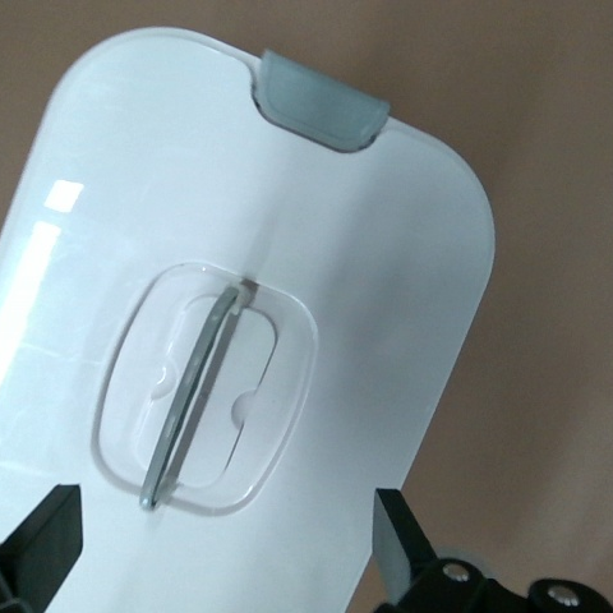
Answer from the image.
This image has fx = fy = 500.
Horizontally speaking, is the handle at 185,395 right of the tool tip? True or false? False.
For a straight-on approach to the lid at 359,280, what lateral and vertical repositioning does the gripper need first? Right: 6.3 cm, up: 7.0 cm.
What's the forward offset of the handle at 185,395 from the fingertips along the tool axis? Approximately 9.0 cm.
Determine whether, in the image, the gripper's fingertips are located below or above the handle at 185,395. Below.
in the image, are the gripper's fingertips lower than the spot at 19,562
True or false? False.
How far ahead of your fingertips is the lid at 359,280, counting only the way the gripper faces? Approximately 10.7 cm.
